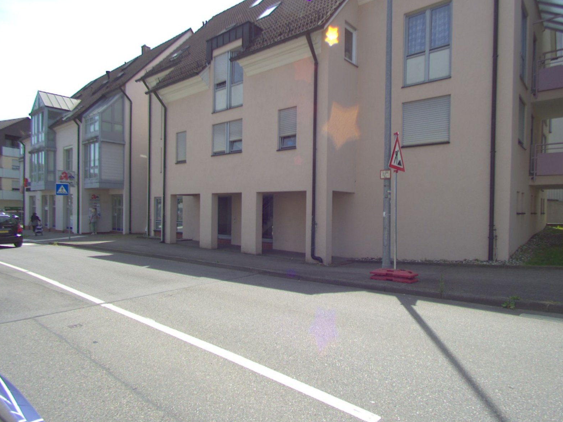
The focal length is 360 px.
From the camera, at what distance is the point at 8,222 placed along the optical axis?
16.6 meters

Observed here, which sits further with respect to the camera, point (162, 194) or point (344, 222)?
point (162, 194)

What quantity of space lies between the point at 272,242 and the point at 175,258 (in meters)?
4.70

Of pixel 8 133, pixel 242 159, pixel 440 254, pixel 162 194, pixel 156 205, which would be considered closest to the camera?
pixel 440 254

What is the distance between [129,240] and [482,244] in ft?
48.2

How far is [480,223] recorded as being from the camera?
31.6 feet

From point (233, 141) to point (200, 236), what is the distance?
5836 mm

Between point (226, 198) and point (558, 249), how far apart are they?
1466 centimetres

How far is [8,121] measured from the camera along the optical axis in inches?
1941

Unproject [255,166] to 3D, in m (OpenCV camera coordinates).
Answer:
(-0.92, -1.56, 12.93)

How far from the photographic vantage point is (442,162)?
10.3 m

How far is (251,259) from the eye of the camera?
33.5 ft

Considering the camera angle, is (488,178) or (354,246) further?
(354,246)

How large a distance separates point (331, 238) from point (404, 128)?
4.05m

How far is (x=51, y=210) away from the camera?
2824 cm

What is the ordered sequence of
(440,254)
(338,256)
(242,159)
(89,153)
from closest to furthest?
(440,254), (338,256), (242,159), (89,153)

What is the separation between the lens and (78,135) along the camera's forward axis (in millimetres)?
23993

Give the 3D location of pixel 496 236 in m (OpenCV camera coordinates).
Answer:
(5.71, 0.65, 9.34)

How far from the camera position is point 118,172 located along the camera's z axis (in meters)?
23.5

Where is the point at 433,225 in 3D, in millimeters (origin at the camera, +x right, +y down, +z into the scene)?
(4485, 405, 10479)

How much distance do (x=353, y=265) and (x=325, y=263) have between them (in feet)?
3.05

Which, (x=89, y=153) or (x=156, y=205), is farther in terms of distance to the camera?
(x=89, y=153)

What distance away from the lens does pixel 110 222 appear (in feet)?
83.4
